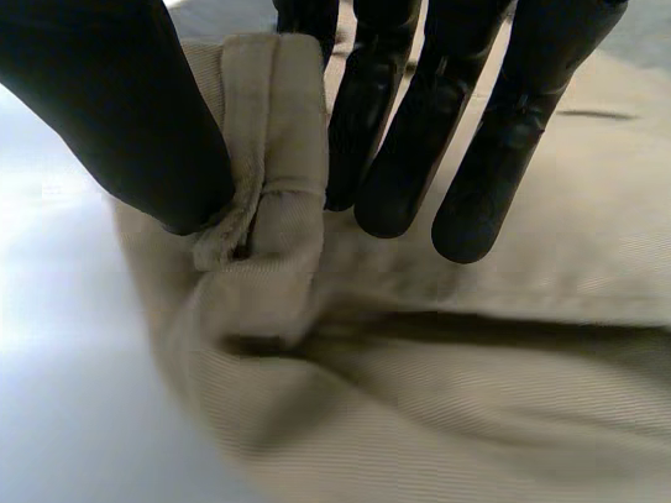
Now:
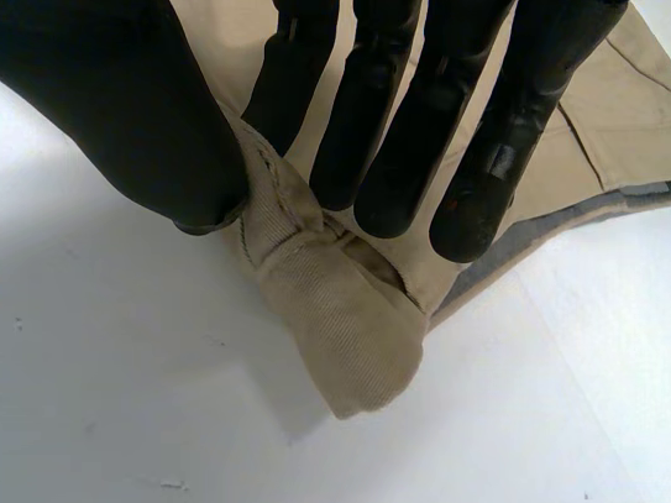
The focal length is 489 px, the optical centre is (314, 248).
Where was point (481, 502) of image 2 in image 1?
out of view
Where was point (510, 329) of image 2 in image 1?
out of view
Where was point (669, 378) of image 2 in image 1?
out of view
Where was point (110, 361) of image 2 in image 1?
out of view
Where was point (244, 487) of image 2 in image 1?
out of view
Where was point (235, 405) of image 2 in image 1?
out of view
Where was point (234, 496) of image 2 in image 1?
out of view
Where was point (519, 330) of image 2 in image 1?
out of view
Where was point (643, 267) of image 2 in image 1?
out of view
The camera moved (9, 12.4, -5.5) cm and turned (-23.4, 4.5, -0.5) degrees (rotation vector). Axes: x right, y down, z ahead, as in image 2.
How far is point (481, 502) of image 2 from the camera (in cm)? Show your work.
In image 1: out of view, so can't triangulate
Depth by eye: about 16.8 cm
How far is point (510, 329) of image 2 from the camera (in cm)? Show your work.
In image 1: out of view, so can't triangulate
Depth by eye: about 20.6 cm
